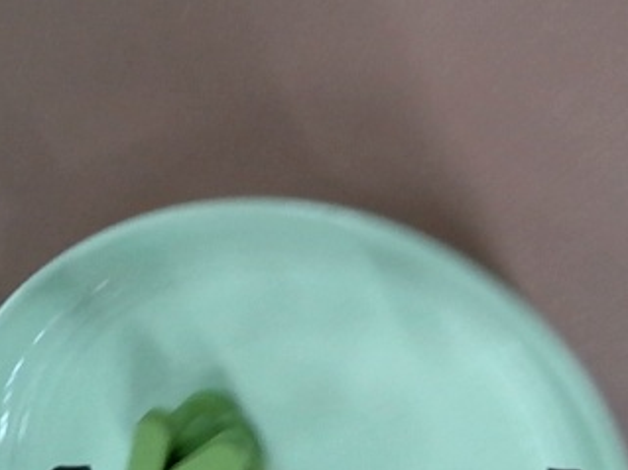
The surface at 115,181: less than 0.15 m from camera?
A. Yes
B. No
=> B
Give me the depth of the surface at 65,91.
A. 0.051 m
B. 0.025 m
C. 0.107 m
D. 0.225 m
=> D
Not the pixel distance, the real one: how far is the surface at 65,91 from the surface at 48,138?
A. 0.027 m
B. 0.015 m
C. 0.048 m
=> B
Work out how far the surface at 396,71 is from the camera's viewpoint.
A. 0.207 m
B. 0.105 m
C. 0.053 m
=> A
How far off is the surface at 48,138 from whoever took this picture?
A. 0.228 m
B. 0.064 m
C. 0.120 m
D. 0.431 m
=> A
